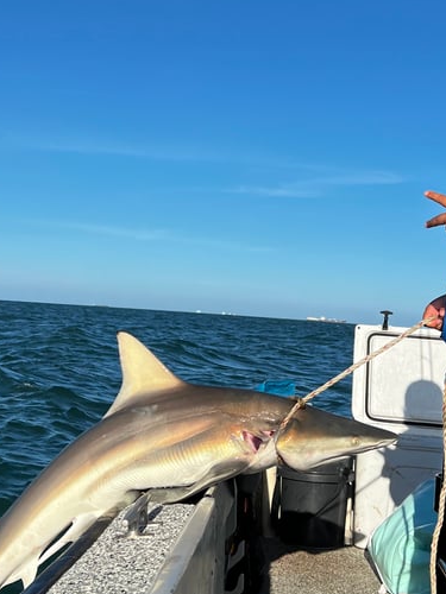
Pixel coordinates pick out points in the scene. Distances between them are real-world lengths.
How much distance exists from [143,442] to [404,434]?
2.60 meters

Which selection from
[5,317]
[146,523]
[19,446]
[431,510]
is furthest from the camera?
[5,317]

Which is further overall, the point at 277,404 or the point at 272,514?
the point at 272,514

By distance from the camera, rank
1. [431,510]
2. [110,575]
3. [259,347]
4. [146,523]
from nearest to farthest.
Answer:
[110,575] → [146,523] → [431,510] → [259,347]

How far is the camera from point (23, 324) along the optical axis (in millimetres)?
33865

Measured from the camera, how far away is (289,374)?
51.9 feet

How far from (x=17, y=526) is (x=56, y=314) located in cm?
6058

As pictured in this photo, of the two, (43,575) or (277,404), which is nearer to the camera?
(43,575)

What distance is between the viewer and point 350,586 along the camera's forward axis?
4.03m

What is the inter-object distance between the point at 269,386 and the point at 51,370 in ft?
38.0

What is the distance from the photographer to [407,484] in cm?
460

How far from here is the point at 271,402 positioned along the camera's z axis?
288cm

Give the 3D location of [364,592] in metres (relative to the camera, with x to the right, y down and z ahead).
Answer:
(0.75, 1.54, 3.95)

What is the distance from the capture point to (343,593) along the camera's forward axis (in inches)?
155

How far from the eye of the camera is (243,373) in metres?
15.0

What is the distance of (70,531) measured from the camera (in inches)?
107

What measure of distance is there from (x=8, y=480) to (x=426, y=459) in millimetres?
4270

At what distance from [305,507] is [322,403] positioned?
21.5 ft

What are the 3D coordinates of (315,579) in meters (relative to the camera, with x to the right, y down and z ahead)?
(0.51, 1.52, 4.09)

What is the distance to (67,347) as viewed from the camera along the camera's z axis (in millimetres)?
21108

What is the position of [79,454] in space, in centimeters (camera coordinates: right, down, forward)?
(-51, 56, 271)

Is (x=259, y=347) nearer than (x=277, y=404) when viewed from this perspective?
No

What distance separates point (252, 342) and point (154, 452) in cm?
2853
